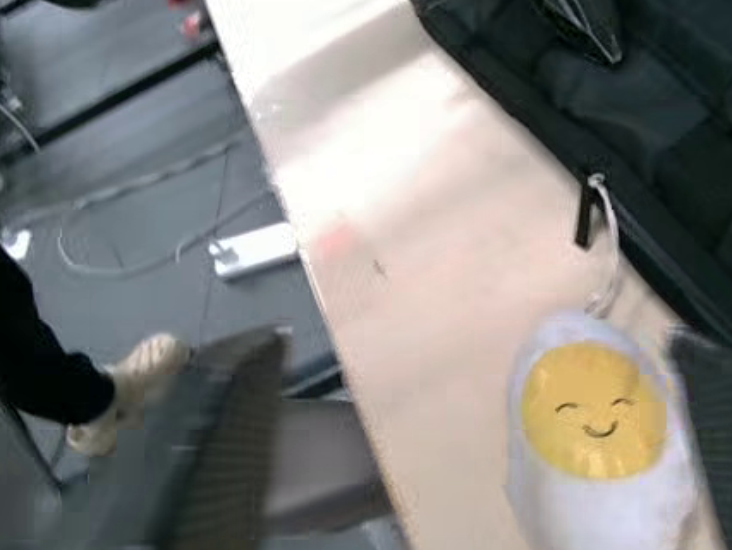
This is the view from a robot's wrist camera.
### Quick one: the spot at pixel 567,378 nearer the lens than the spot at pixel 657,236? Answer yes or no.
yes

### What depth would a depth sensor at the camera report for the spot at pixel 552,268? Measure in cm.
28.4 cm

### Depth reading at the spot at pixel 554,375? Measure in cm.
20.9 cm

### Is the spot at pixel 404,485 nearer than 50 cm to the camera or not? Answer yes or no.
yes

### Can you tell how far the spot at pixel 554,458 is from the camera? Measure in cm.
19.6 cm

